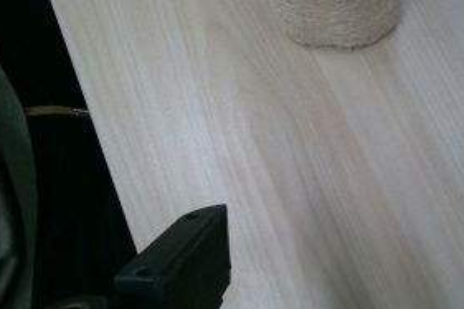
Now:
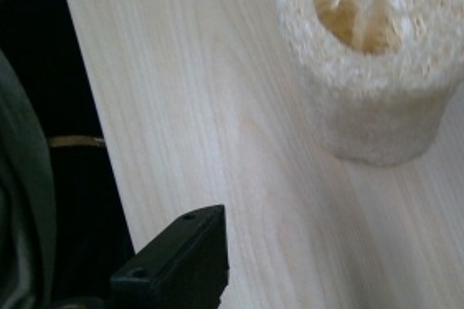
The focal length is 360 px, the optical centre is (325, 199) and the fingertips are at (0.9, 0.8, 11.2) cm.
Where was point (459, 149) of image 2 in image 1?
[429, 27]
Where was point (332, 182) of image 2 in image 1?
[305, 76]
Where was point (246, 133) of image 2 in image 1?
[213, 35]
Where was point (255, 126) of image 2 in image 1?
[221, 28]
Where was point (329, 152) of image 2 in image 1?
[295, 41]
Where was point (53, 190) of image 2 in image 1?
[32, 156]
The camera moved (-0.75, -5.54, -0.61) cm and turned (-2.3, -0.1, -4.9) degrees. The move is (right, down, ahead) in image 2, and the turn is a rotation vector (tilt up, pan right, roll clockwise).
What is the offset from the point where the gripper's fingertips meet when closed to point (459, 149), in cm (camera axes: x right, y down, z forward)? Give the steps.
Same point in image 1: (429, 27)
Lens distortion: small
Corrected for the turn = (429, 27) rotated by (2.3, 0.1, 4.9) degrees = (447, 19)
Parallax in y = 19 - 149 = -130 px
Pixels from centre = 19 - 199 = -180 px
Depth = (focal length * move down - pixels from centre * move ahead) / parallax = (360 * (-5.54) - (-180) * (-0.61)) / (-130) = (-1994.4 - 109.8) / (-130) = -2104.2 / (-130) = 16.2 cm
Right of the camera = (x - centre x) * depth / focal length = (459 - 325) * 16.2 / 360 = 6.0 cm
Down from the camera = (y - centre y) * depth / focal length = (149 - 199) * 16.2 / 360 = -2.2 cm
From the fingertips = (right, down, depth) - fingertips = (6.0, -2.2, 16.2) - (0.9, 0.8, 11.2) = (5.1, -3.0, 5.0) cm
Would closing now pinch that exact spot? no
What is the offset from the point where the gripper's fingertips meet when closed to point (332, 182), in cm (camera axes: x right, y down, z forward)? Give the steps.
Same point in image 1: (305, 76)
Lens distortion: small
Corrected for the turn = (305, 76) rotated by (2.3, 0.1, 4.9) degrees = (317, 58)
Parallax in y = 58 - 182 = -124 px
Pixels from centre = 58 - 199 = -141 px
Depth = (focal length * move down - pixels from centre * move ahead) / parallax = (360 * (-5.54) - (-141) * (-0.61)) / (-124) = (-1994.4 - 86.01) / (-124) = -2080.41 / (-124) = 16.8 cm
Right of the camera = (x - centre x) * depth / focal length = (332 - 325) * 16.8 / 360 = 0.3 cm
Down from the camera = (y - centre y) * depth / focal length = (182 - 199) * 16.8 / 360 = -0.8 cm
From the fingertips = (right, down, depth) - fingertips = (0.3, -0.8, 16.8) - (0.9, 0.8, 11.2) = (-0.6, -1.6, 5.6) cm
Would closing now pinch that exact spot? no
